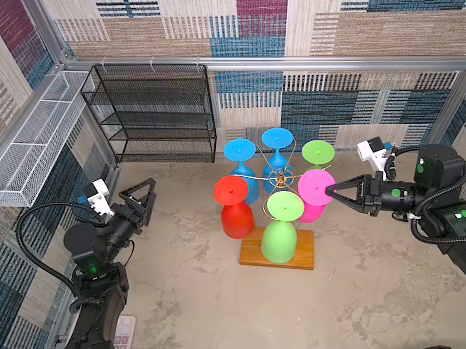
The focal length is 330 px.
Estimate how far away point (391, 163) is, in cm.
62.6
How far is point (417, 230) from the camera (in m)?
0.543
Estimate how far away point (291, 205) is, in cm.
66.3
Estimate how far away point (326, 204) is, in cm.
63.9
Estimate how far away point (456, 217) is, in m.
0.513
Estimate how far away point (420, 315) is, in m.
0.858
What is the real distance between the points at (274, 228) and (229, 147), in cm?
21.8
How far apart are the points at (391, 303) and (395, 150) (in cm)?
46.2
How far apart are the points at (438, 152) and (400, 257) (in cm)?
51.0
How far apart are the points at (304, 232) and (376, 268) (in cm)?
22.9
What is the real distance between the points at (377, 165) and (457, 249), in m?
0.197
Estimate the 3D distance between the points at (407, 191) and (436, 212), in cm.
6.7
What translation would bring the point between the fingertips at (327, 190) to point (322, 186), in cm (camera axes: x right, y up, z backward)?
-0.8, 0.9, -0.3
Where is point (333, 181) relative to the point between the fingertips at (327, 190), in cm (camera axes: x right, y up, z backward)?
1.3, 1.8, -0.1
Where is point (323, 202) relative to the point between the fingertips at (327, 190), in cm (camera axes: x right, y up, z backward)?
-0.9, -2.3, 0.9
